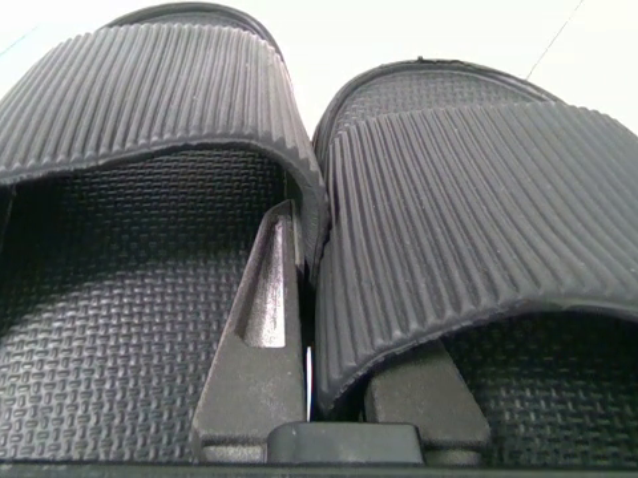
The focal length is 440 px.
(1) Tell me how far into the scene pixel (109, 264) sits, measured from the camera.
Solution: Around 112 millimetres.
(2) Estimate the camera's range to pixel (165, 280).
Solution: About 111 millimetres.
(3) Pixel (229, 247) from pixel (133, 262), distance?
Solution: 26 millimetres
(4) Looking at this photo, what's the depth of pixel (229, 247)?
Solution: That's 119 millimetres.
